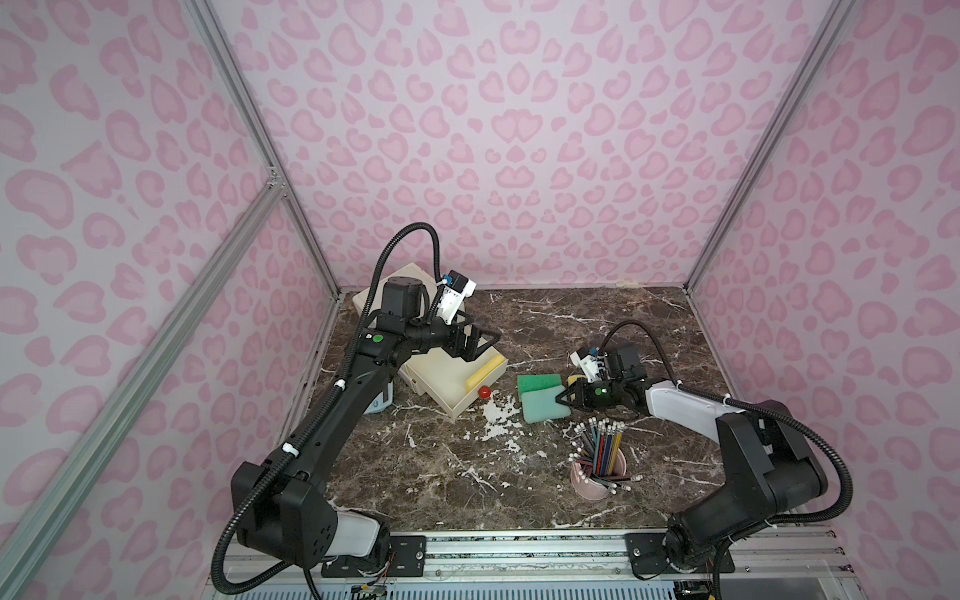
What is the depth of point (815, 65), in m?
0.758
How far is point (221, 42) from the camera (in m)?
0.733
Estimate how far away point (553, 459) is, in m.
0.876
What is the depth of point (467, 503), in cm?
81.7
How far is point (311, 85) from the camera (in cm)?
81.5
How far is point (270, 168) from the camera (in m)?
0.917
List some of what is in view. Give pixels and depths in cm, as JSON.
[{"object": "pink pencil cup", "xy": [586, 490], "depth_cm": 82.5}, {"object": "bundle of coloured pencils", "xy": [596, 445], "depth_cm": 77.7}]
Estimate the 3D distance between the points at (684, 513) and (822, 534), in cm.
40.5
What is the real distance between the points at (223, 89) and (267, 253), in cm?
35.4
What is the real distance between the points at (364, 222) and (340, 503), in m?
0.729
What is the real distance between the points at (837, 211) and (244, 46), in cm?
124.3
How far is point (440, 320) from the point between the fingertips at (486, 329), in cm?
11.3
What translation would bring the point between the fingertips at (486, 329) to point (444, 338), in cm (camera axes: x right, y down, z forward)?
-7.4, 1.5, -8.6
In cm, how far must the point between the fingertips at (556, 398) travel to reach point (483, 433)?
19.9
